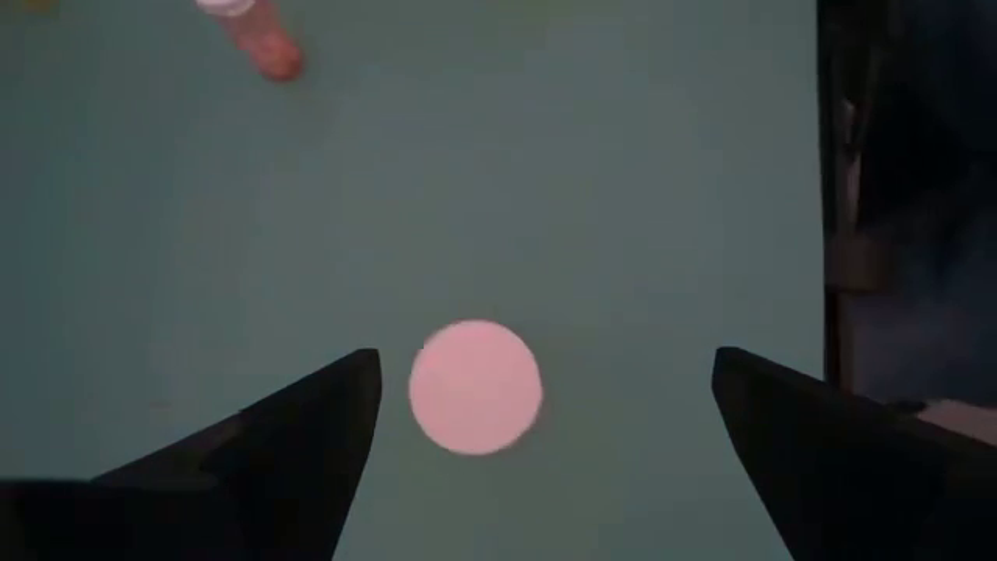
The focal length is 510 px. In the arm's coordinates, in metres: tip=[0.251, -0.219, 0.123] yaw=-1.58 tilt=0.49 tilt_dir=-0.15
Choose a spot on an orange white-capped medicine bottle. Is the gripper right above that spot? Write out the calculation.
Orange white-capped medicine bottle: at (285, 61)
Spot straight below the gripper: (520, 365)
Offset right in the picture ~ -0.102 m
Offset up in the picture ~ 0.139 m
Picture right, in the arm's axes = (cos(yaw), sin(yaw)) = (cos(-1.58), sin(-1.58)) = (-0.009, -1.000)
Picture up, in the arm's axes = (-sin(yaw), cos(yaw)) = (1.000, -0.009)
Move = offset right * picture right + offset up * picture up = -0.102 * (-0.009, -1.000) + 0.139 * (1.000, -0.009) = (0.140, 0.101) m
Goal = tip + move = (0.251, -0.219) + (0.140, 0.101) = (0.391, -0.118) m
Length of the move = sqrt(0.140**2 + 0.101**2) = 0.173 m
Lined up (within 0.02 m)? 0.173 >= 0.02, so no
